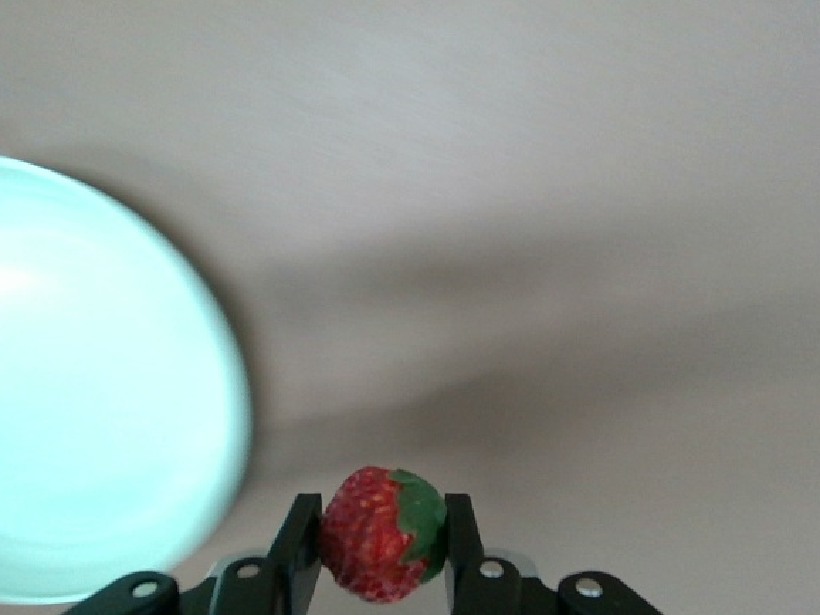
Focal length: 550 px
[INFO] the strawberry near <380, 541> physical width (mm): 32
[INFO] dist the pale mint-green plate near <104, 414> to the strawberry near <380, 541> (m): 0.176
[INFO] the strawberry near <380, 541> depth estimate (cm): 13.2
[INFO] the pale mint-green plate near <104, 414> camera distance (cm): 24.7
